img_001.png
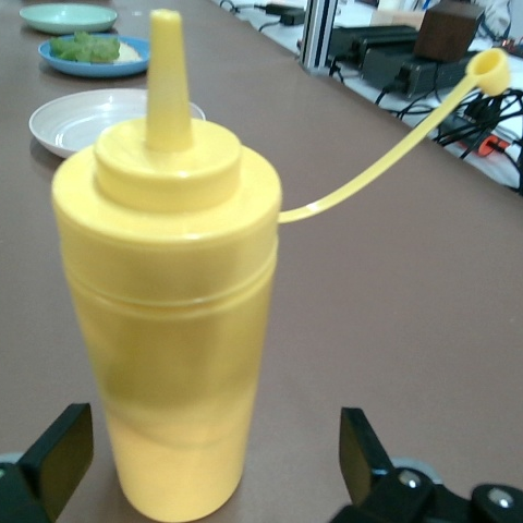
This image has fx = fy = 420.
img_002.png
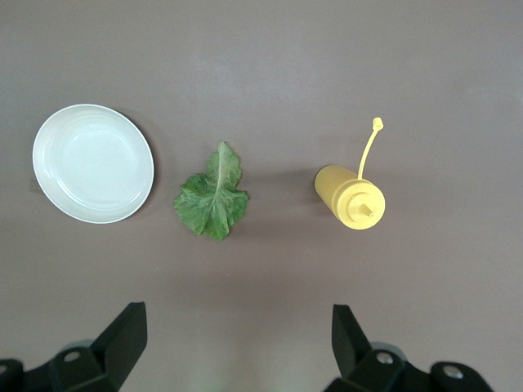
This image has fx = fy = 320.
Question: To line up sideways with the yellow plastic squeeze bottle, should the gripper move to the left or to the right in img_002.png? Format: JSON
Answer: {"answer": "right"}

